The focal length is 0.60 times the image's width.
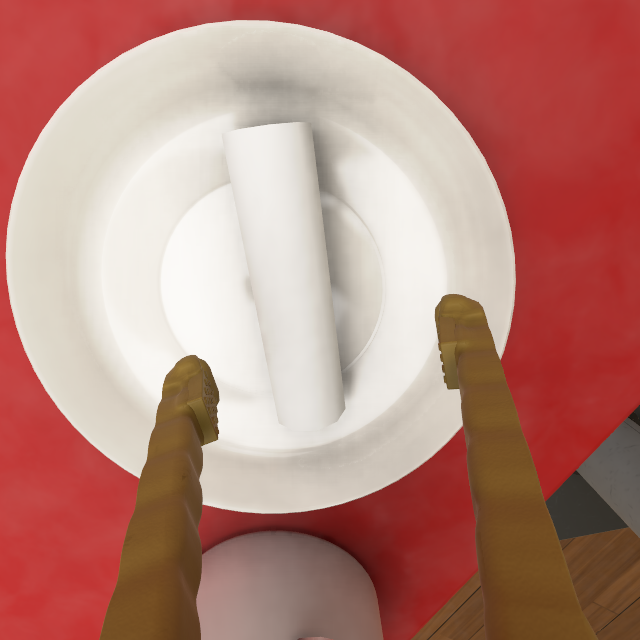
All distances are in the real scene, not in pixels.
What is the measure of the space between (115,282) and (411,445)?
0.204 metres

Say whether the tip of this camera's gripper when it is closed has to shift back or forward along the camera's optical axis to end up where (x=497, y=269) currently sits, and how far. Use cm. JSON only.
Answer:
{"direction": "forward", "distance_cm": 3.2}

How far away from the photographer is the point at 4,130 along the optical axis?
0.223 meters

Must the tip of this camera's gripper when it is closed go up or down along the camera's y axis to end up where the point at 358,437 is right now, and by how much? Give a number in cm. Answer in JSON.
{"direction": "down", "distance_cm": 6.5}

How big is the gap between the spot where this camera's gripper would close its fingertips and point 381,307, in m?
0.089

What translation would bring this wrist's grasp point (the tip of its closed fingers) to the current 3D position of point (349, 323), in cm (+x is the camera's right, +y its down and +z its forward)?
(1.7, -1.1, 8.1)

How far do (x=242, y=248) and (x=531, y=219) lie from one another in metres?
0.176

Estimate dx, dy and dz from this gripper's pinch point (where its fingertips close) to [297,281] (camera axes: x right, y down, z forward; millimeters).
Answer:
(-13, -32, 24)

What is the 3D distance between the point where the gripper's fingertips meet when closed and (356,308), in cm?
8.4

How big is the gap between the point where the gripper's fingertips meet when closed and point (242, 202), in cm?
8.0

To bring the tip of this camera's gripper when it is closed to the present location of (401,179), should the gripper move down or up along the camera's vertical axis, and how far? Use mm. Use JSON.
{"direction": "up", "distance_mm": 90}

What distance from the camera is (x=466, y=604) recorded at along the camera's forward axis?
1407 mm

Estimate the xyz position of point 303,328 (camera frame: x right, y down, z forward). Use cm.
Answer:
(-0.9, 0.4, 20.6)

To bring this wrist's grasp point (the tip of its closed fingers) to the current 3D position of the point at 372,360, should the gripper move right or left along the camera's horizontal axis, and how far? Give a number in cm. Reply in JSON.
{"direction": "right", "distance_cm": 3.3}

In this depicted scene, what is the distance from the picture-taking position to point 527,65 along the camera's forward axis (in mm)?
215

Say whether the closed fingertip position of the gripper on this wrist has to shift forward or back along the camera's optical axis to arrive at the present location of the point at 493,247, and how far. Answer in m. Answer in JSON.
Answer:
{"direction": "forward", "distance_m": 0.030}

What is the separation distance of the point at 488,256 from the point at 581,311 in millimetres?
103

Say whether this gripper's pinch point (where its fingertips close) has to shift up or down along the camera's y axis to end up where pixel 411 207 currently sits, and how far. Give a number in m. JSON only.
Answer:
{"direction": "up", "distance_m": 0.077}

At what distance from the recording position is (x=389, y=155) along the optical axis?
212 millimetres

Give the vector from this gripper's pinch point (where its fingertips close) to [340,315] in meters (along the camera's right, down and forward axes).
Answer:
(0.012, -0.016, 0.079)
